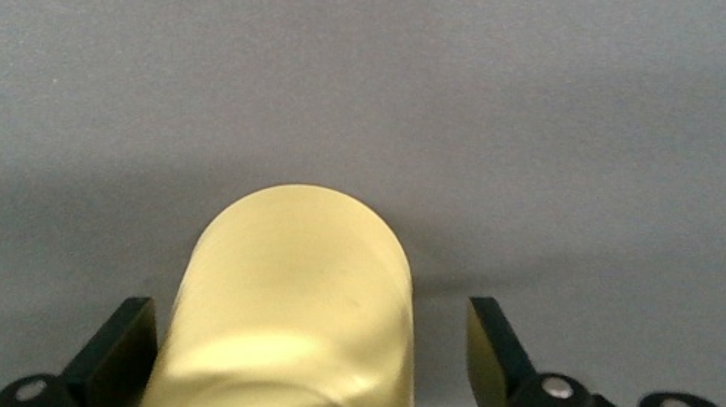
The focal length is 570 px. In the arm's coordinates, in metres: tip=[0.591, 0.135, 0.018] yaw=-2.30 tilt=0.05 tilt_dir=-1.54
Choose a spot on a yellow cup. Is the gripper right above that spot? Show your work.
Yellow cup: at (298, 295)
Going straight down, the gripper lands at: (299, 327)
Error right in the image ~ 0.001 m
Error up in the image ~ 0.025 m
Image right, in the arm's axes = (cos(yaw), sin(yaw)) = (cos(-2.30), sin(-2.30)) = (-0.666, -0.746)
Image up, in the arm's axes = (-sin(yaw), cos(yaw)) = (0.746, -0.666)
Move = error right * image right + error up * image up = 0.001 * (-0.666, -0.746) + 0.025 * (0.746, -0.666) = (0.018, -0.017) m
New position = tip + move = (0.591, 0.135) + (0.018, -0.017) = (0.609, 0.118) m
Distance to move = sqrt(0.018**2 + (-0.017)**2) = 0.025 m
Lined up (within 0.02 m)? 0.025 >= 0.02, so no
